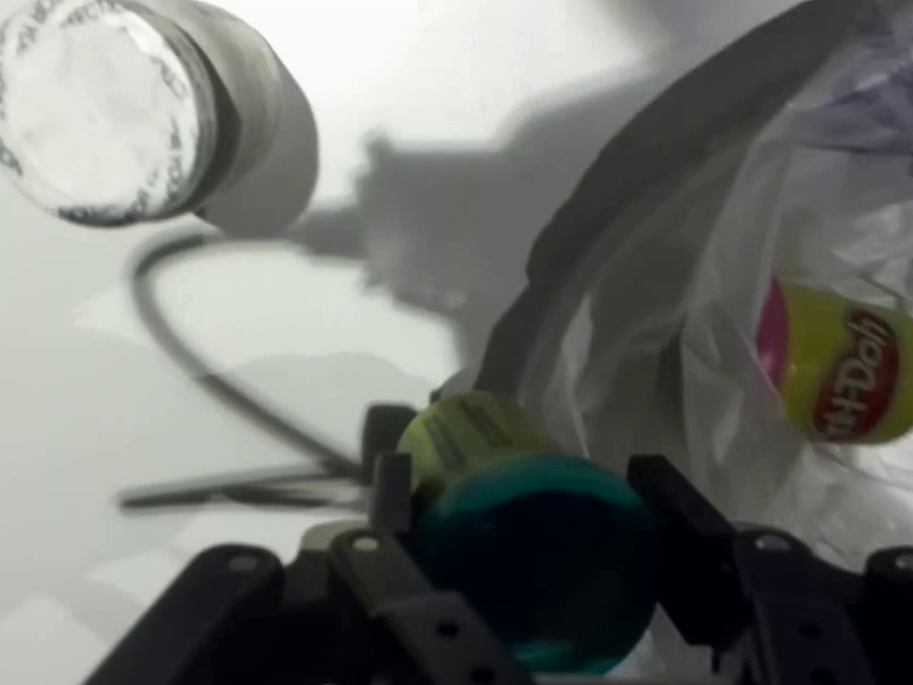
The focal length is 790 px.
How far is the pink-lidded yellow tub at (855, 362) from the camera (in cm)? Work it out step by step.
Real size: about 3.7 cm
Edge pixels: (825, 442), (861, 303)
Apparent size = sqrt((861 - 825)^2 + (442 - 303)^2) = 144 px
Depth = focal length * real size / apparent size = 790 * 3.7 / 144 = 20.3 cm
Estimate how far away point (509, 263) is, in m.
0.231
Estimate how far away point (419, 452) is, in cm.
16.9
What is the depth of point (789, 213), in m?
0.195
